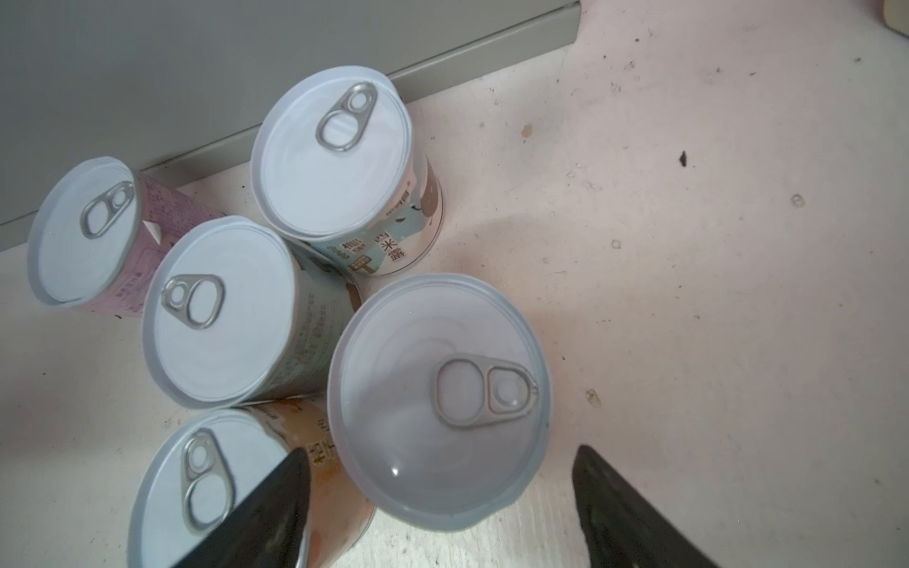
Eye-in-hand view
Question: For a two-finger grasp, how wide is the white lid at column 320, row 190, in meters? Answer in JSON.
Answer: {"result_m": 0.074}

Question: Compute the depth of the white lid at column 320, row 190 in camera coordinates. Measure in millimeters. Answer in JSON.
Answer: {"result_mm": 133}

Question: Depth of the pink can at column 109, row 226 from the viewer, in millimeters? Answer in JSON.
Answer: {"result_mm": 156}

